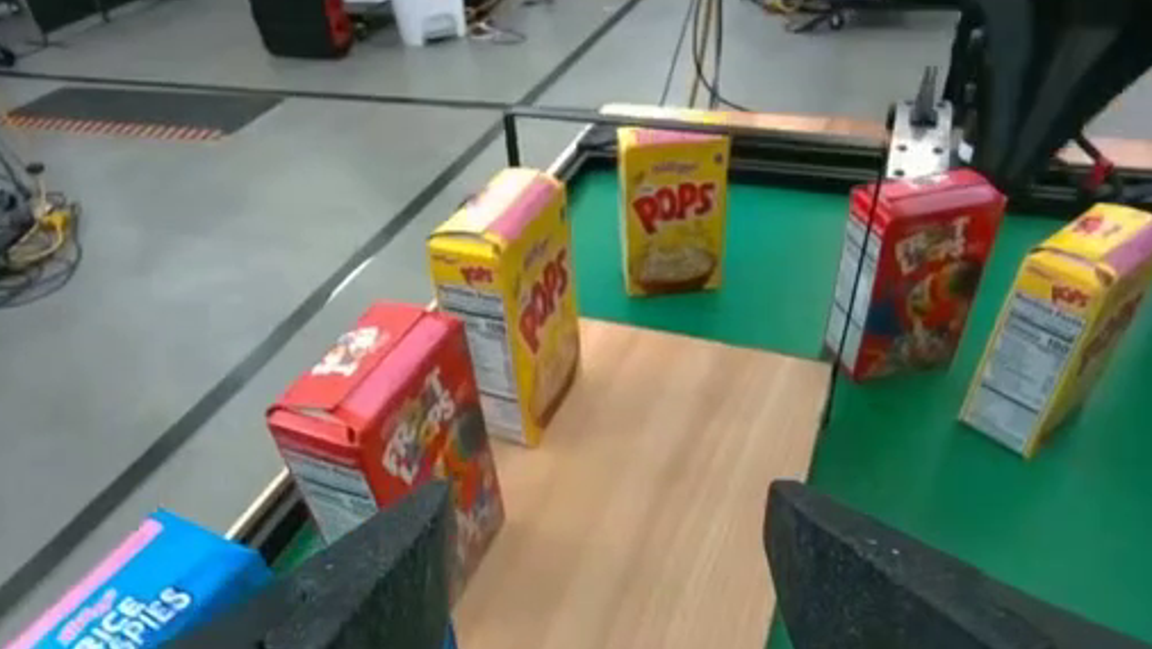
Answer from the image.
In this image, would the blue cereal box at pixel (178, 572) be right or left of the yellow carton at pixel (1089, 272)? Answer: left
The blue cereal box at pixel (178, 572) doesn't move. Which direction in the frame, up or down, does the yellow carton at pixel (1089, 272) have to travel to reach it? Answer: down
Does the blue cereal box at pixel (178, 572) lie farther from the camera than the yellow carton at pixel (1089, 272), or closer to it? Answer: closer
